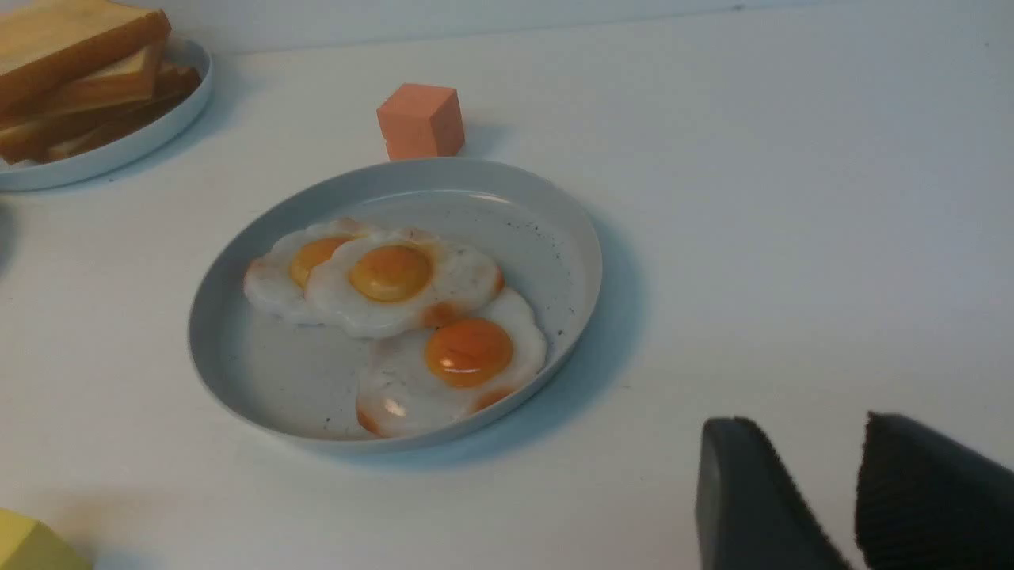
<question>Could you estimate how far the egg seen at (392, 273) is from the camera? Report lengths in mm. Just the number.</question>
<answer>339</answer>
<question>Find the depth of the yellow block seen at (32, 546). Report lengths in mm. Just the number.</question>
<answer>235</answer>
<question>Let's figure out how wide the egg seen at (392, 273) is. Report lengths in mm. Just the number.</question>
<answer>89</answer>
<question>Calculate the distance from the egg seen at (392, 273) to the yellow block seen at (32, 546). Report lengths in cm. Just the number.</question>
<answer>17.1</answer>
